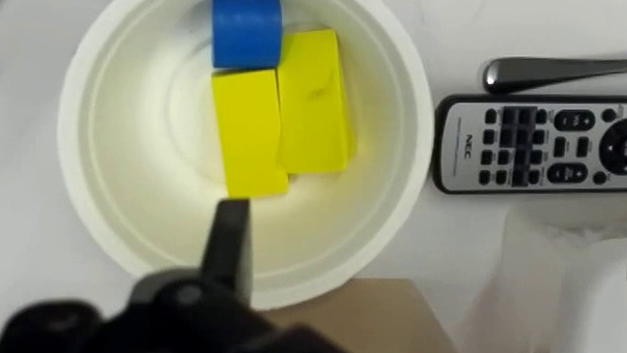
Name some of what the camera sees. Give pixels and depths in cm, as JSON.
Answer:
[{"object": "white bowl", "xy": [76, 129], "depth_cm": 28.7}, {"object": "blue block", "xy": [247, 30], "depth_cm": 30.5}]

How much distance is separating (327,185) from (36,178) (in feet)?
0.460

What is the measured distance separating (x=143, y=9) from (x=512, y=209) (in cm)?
21.8

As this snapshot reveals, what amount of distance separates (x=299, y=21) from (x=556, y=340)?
0.586 feet

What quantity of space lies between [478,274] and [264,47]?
17.7 centimetres

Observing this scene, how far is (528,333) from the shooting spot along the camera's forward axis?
38.3cm

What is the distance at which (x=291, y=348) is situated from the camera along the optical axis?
0.095 metres

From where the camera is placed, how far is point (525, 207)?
0.377 meters

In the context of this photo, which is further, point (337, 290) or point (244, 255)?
point (337, 290)

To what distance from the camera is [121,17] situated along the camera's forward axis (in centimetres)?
28.0

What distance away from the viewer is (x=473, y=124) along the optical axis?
13.53 inches

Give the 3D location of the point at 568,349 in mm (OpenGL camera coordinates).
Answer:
(103, -70, -291)

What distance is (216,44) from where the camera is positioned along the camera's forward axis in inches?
12.18

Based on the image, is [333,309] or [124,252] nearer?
[124,252]

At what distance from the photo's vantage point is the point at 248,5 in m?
0.303

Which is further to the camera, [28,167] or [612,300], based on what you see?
[28,167]

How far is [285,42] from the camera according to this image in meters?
0.319

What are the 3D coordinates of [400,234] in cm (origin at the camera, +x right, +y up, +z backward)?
(4.6, -3.1, -37.8)
